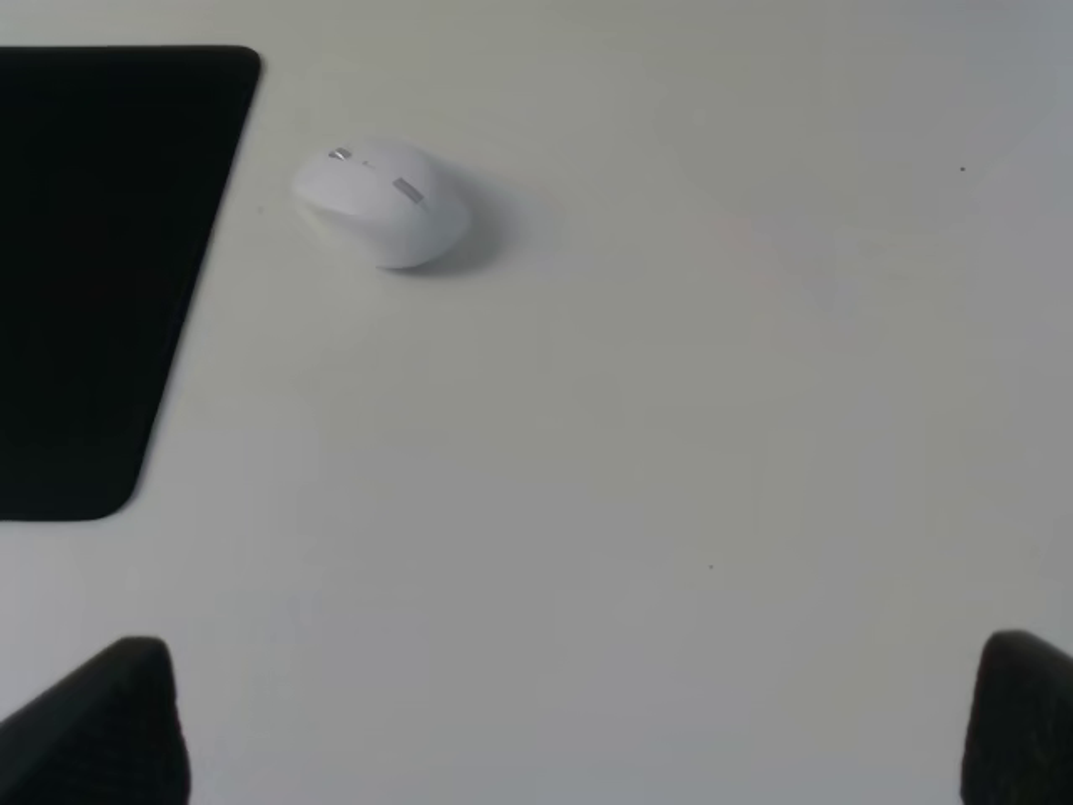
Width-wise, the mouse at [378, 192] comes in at seven centimetres.
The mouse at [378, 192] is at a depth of forty-eight centimetres.
